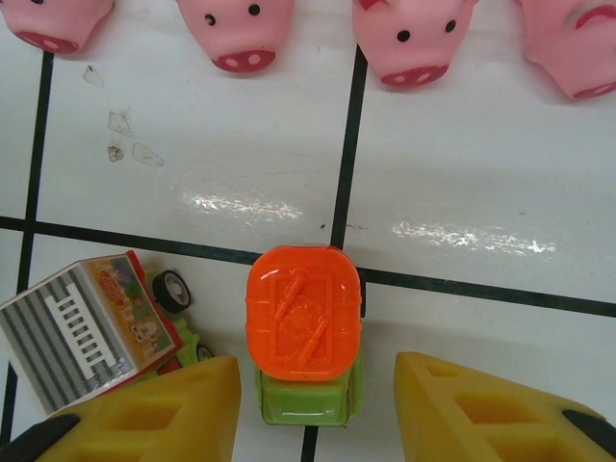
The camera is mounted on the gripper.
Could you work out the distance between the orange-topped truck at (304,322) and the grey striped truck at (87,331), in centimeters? 4.8 centimeters
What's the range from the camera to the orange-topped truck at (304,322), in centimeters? 7.8 centimeters
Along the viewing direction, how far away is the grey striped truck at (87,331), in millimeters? 83 millimeters
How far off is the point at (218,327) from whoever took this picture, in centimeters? 11.8 centimeters
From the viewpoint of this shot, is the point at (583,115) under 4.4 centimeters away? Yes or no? no
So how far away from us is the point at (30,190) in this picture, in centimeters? 12.3 centimeters
